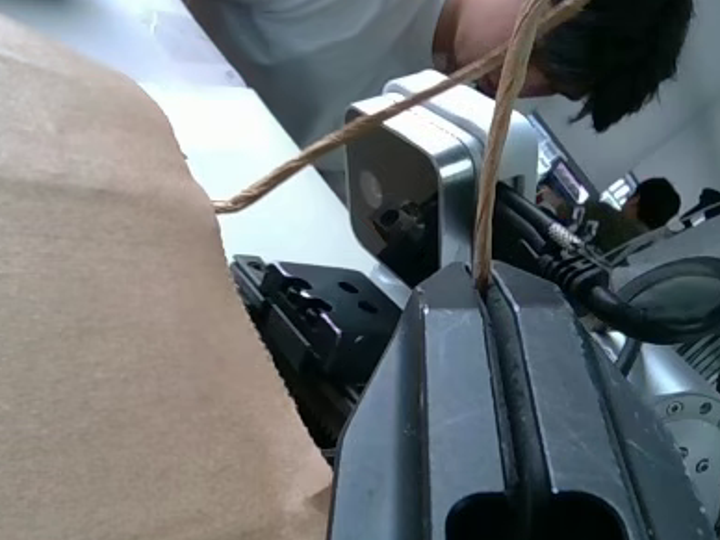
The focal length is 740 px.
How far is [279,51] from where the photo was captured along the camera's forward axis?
809mm

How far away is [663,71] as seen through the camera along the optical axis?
2.465ft

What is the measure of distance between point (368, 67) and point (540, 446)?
82.3cm

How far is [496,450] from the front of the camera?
6.2cm

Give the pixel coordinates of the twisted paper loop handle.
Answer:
(514, 64)

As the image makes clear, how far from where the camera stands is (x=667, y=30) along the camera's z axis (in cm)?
72.7

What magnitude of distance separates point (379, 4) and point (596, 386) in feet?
2.57

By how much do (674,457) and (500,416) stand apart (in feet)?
0.05

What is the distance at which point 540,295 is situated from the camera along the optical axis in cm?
8.0

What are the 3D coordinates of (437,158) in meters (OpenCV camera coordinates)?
(0.018, -0.026, 0.169)

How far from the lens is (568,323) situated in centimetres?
7.6

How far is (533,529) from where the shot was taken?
61mm

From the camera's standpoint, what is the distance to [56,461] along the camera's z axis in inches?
4.61

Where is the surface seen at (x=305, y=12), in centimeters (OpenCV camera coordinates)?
(-5.8, -27.8, 78.6)

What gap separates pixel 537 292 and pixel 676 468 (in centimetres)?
2.5
